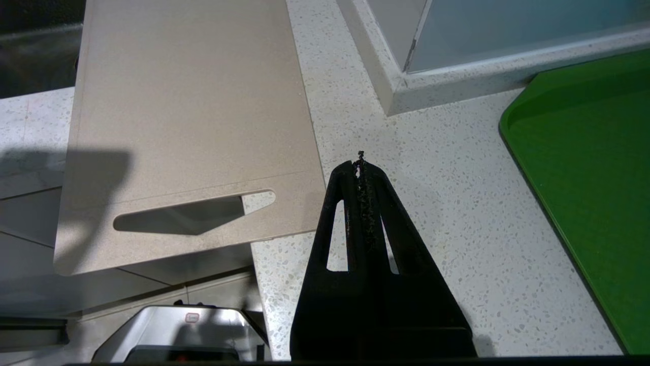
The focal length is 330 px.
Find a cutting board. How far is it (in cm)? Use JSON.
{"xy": [193, 130], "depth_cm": 33.1}
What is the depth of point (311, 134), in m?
0.33
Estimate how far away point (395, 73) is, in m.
0.31
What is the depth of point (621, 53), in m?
0.37
